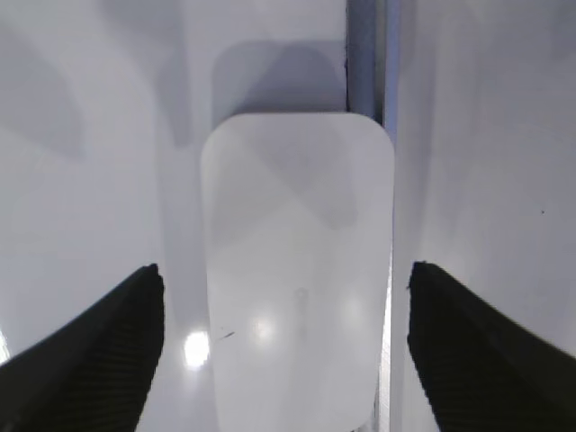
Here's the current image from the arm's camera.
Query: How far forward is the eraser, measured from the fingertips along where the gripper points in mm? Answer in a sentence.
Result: The fingertips would draw level with the eraser after a forward move of 26 mm.
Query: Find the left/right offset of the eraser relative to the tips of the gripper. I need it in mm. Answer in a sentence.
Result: Lining my fingers up with the eraser takes a sideways move of 4 mm to the right.
